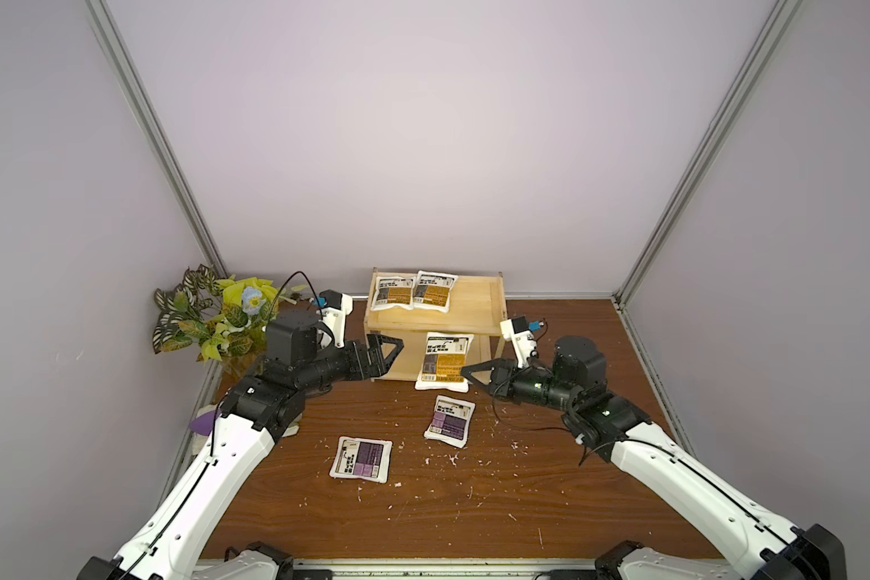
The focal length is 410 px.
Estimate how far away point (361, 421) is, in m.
0.988
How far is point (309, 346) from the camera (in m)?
0.555
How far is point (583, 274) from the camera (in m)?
1.205
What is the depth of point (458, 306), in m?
0.914
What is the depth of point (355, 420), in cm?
98.9
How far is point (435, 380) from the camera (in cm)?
74.6
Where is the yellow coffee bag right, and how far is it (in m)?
(392, 291), 0.933 m
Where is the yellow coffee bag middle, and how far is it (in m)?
(432, 290), 0.930 m
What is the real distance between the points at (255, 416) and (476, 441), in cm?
57.6
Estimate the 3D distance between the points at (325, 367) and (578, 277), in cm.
91.4
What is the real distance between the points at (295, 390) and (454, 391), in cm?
30.1
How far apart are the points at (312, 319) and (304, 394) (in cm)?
10.3
